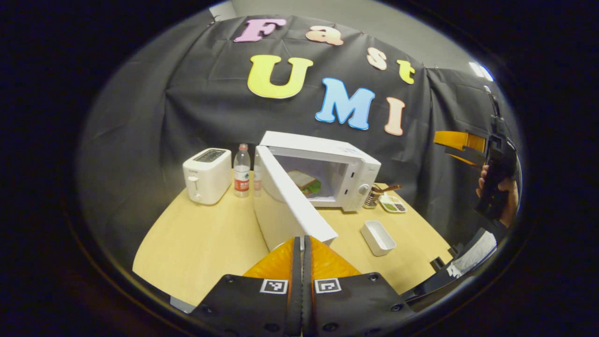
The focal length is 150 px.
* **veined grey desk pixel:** can't see any veined grey desk
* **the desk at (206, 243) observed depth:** 0.324 metres
